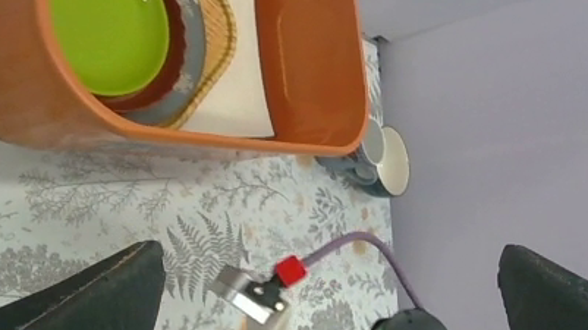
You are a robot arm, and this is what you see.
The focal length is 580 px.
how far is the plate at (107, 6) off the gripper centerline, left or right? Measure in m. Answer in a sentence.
It comes to 0.194 m to the left.
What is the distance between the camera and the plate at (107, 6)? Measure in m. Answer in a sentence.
The plate at (107, 6) sits about 0.485 m away.
